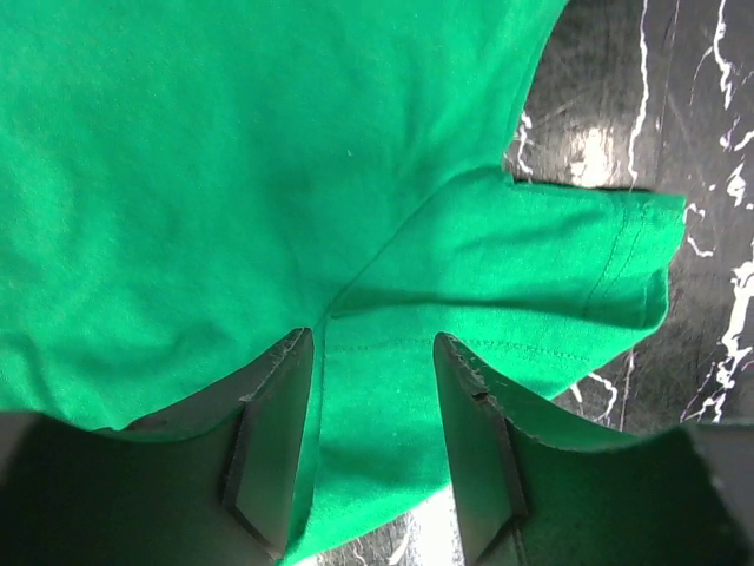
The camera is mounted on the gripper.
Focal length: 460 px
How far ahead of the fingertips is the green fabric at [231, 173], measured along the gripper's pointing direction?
3 cm.
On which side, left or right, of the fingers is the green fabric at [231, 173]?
Left.
